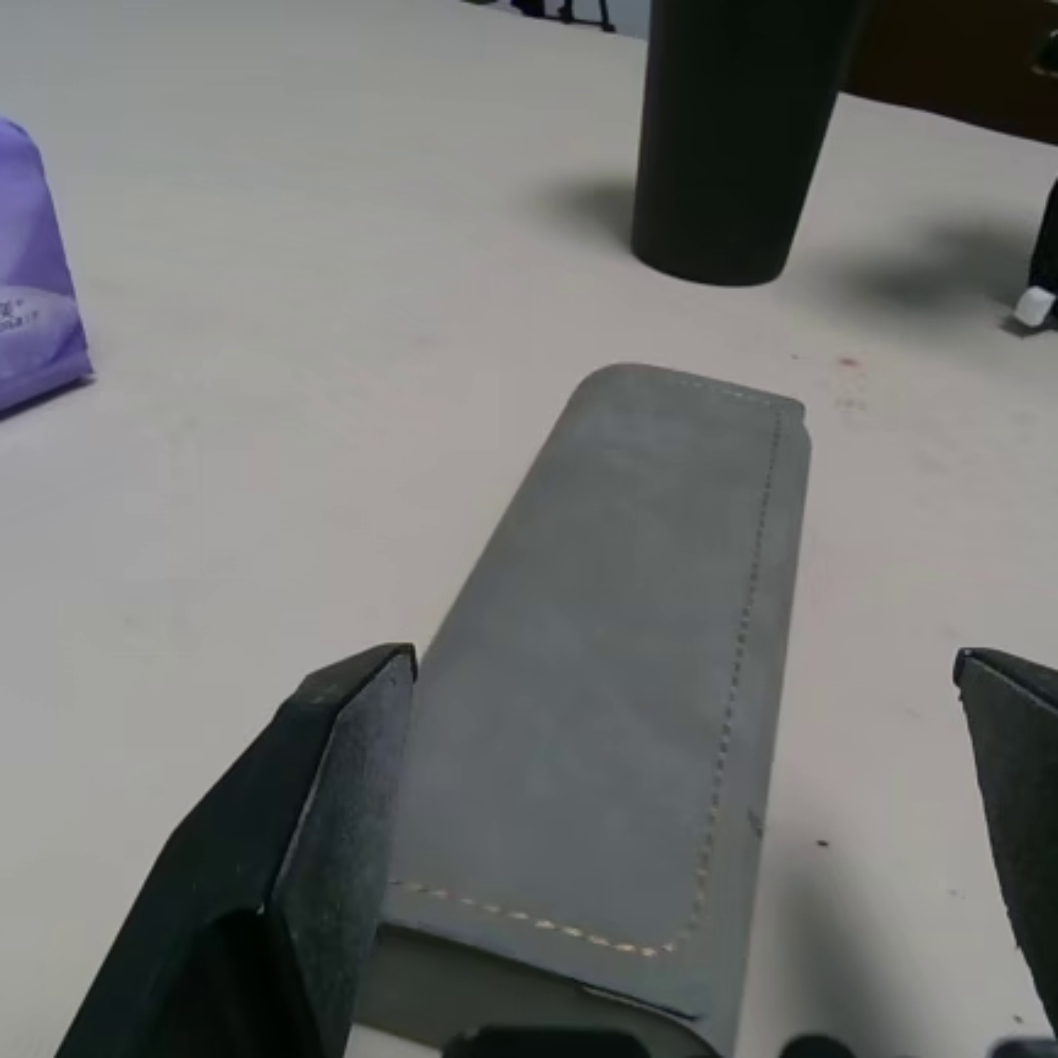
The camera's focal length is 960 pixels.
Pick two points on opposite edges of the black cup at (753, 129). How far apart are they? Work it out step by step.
True size ~ 6.1 cm
Opposite edges: (644, 120), (822, 135)
Size in pixels = sqrt((822 - 644)**2 + (135 - 120)**2) = 179 px
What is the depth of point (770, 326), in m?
0.325
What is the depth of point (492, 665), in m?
0.148
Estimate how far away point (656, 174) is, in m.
0.333
